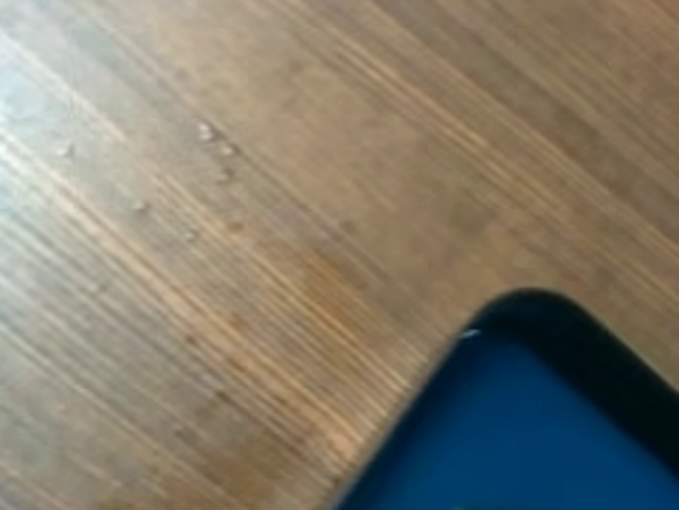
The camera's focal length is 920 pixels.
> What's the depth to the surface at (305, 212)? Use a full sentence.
The range from the camera to the surface at (305, 212) is 30 cm.
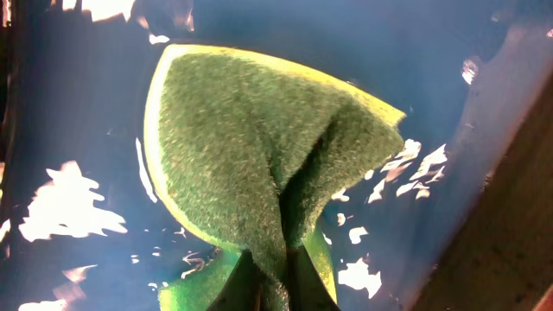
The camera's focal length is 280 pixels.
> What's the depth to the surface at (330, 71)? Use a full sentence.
The range from the camera to the surface at (330, 71) is 9 cm.
